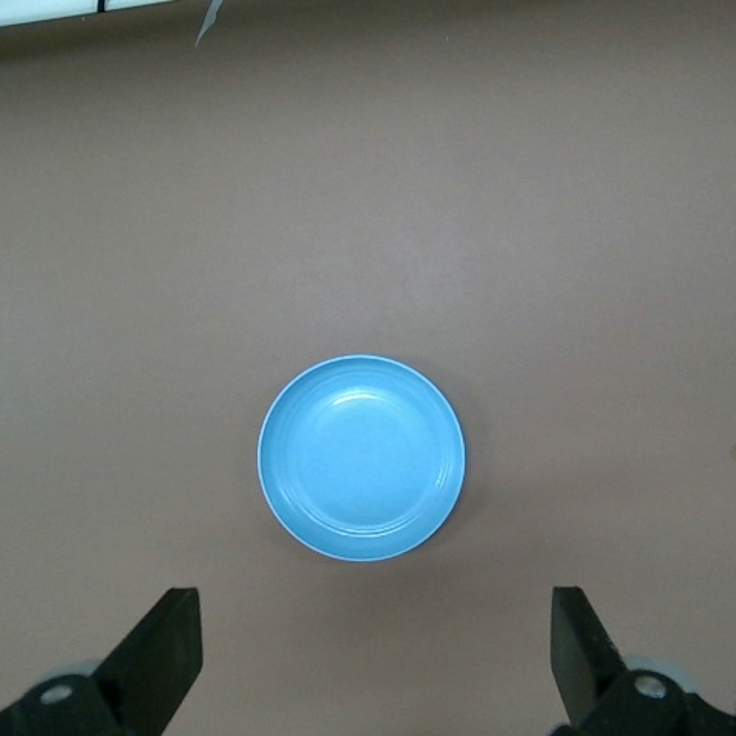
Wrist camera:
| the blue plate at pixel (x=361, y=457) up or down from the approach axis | down |
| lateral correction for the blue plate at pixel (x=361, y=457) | left |
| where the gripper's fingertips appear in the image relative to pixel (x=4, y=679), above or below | above |
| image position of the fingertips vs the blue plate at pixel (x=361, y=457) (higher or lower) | lower |
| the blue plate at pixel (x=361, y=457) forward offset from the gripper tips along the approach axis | 41.5 cm |
